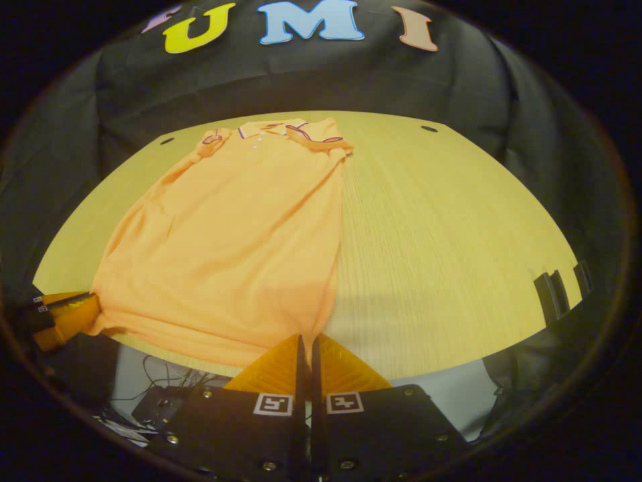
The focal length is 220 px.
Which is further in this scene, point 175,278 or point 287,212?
point 287,212

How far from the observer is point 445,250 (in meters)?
0.20

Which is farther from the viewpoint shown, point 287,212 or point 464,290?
point 287,212

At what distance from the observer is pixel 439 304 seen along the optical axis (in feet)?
0.52

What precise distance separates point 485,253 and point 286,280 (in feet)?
0.74

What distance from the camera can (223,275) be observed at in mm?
175

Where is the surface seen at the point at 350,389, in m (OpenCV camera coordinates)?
(0.015, 0.075, 0.073)

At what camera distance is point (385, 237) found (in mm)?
209

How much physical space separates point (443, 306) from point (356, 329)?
8.2 cm

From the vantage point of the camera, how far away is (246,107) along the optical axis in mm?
584

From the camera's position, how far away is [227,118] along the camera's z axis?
2.007 feet

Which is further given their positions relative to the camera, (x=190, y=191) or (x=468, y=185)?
(x=468, y=185)

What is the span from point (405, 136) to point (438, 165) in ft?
0.53

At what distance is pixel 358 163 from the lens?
1.022ft

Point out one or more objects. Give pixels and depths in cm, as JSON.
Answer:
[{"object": "shirt", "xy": [232, 242], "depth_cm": 20.0}, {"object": "worktop", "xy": [453, 233], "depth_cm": 21.4}]

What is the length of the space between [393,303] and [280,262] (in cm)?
10.5

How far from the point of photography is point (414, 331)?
14.4 cm

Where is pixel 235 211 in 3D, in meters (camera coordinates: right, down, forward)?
(-0.099, -0.040, 0.232)
